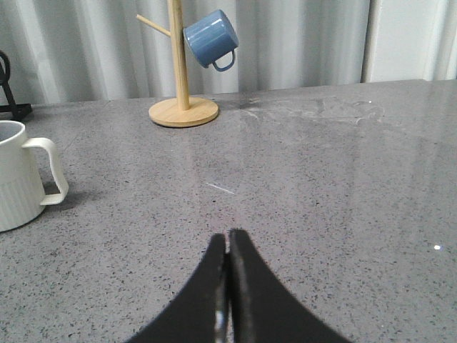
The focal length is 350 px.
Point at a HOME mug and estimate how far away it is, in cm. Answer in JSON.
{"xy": [211, 38], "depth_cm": 54.7}
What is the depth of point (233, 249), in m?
0.10
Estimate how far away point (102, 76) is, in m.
0.76
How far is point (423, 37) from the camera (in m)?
0.72
